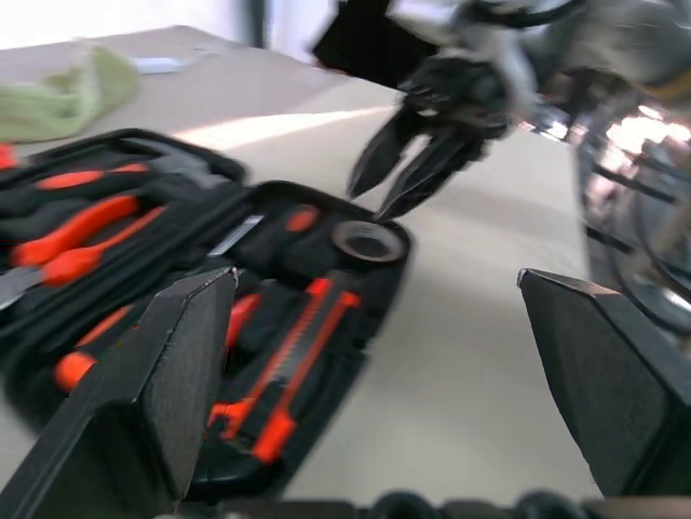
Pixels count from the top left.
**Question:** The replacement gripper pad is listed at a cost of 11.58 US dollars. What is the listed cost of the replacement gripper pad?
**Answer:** 11.58 US dollars

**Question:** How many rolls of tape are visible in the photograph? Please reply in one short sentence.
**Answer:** There is one roll of tape visible.

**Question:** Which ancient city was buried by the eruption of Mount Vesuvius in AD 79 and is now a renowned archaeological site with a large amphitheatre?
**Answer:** Pompeii

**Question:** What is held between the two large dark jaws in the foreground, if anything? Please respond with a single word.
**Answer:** Nothing

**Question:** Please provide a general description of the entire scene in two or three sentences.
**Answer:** An open black case containing tools with orange and black parts rests on a pale work surface, with a light green cloth behind it. Two dark gripper jaws frame the foreground, and another robotic arm with a black two-fingered gripper extends in from the upper right. The background at the right is cluttered and blurred.

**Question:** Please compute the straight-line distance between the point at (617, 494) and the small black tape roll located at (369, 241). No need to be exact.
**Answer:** Around 24 cm

